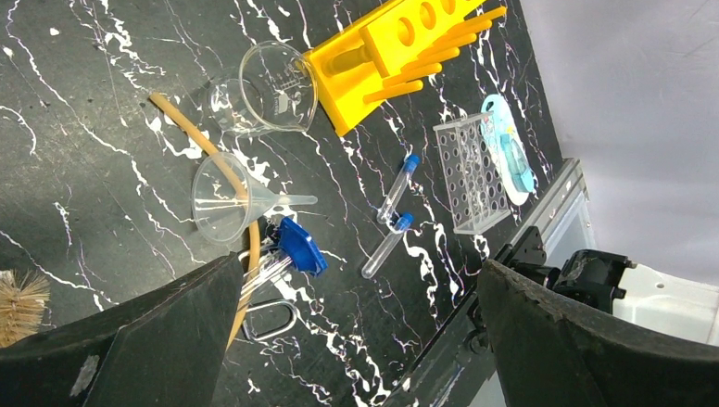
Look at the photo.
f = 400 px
The camera sees the spot at pixel (245, 235) at a depth of 32 cm.
From where the picture was taken, the spot at pixel (646, 63) is about 56 cm away.
Of the pair the spot at pixel (551, 75) and the spot at pixel (157, 251), the one farther out is the spot at pixel (551, 75).
Looking through the camera, the spot at pixel (304, 315) is about 35 cm away.
Measured from the camera, the spot at pixel (637, 202) is 68 cm away.
Taking depth into account, the spot at pixel (245, 235) and the spot at pixel (637, 202) are 68 cm apart.
Along the camera's viewing axis, the spot at pixel (538, 127) is 63 cm out.
